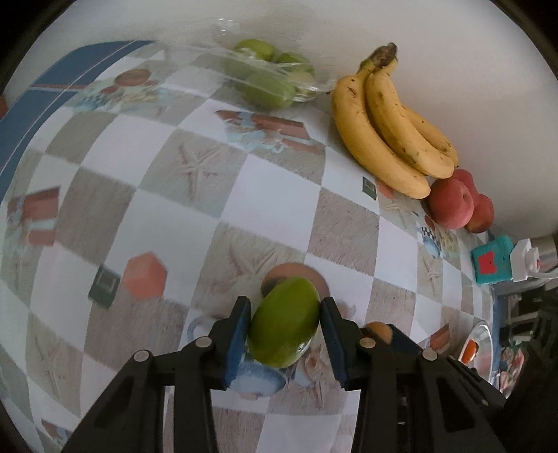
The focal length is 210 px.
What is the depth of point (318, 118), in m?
0.21
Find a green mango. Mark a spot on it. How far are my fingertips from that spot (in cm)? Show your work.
Where the fingertips would meet: pixel (282, 301), depth ≈ 13.1 cm
Green mango: pixel (283, 326), depth ≈ 10.3 cm
Forward = object depth − fingertip depth = 10.3 − 13.1 = -2.8 cm
Right of the fingertips ≈ 0.0 cm
Down from the fingertips ≈ 0.6 cm
Distance = √(forward² + right² + down²) = √((-2.8)² + 0.0² + 0.6²) = 2.9 cm
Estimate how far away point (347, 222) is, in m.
0.17
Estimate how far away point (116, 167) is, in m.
0.12
